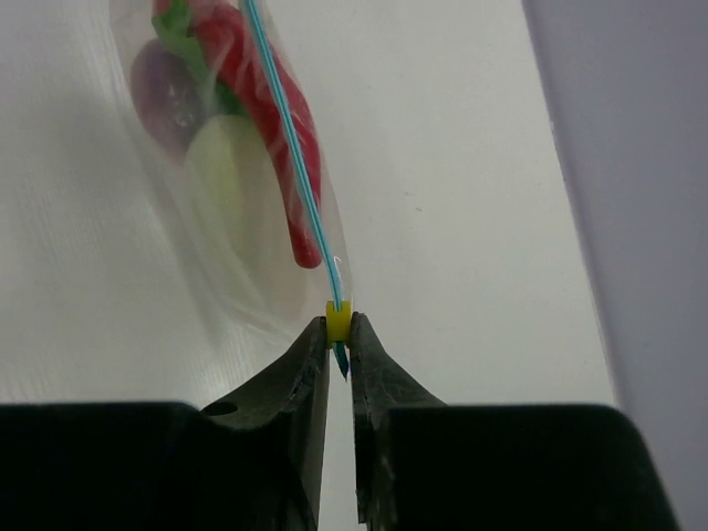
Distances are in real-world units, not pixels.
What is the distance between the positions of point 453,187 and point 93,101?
29.5 cm

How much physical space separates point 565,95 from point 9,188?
0.500 meters

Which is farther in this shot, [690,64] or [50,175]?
[690,64]

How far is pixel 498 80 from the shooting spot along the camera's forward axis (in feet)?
1.451

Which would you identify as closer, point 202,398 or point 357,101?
point 202,398

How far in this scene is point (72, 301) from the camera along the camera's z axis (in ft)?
0.927

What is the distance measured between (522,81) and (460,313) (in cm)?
25.7

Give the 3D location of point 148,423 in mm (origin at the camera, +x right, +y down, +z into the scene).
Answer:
(-16, 12, 33)

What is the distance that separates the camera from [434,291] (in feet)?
1.286

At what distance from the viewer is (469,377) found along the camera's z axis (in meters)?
0.400

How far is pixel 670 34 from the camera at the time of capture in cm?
36.3

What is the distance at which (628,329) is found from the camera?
0.468 metres

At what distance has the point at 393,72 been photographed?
0.392m

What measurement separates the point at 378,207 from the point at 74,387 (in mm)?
258

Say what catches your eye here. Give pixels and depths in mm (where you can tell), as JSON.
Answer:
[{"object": "small yellow slider", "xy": [337, 319], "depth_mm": 135}, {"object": "radish", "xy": [227, 166]}, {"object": "ball", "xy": [166, 83]}]

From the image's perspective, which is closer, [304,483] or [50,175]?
[304,483]

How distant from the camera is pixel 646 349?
17.93 inches

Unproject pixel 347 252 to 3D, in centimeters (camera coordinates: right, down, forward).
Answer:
(-0.7, -1.3, 36.1)
